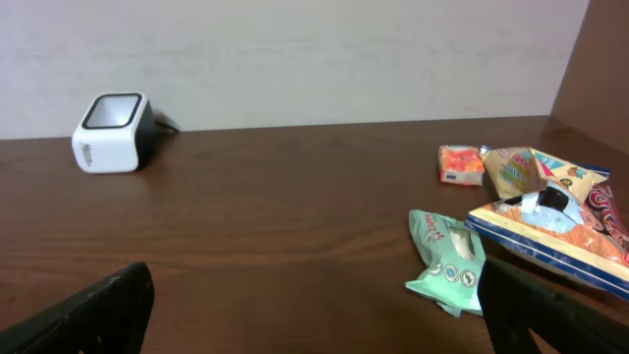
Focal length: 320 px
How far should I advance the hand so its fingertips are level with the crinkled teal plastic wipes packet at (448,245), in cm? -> Approx. 16 cm.
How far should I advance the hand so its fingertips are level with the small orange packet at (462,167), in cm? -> Approx. 33 cm.
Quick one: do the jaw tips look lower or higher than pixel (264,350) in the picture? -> In the picture, the jaw tips appear higher than pixel (264,350).
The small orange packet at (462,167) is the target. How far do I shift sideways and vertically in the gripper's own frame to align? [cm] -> Shift 20 cm right and 10 cm down.
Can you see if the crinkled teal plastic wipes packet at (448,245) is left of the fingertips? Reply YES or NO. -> NO
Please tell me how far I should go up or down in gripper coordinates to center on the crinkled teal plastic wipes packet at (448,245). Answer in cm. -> Shift 10 cm down.
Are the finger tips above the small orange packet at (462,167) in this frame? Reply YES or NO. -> NO.
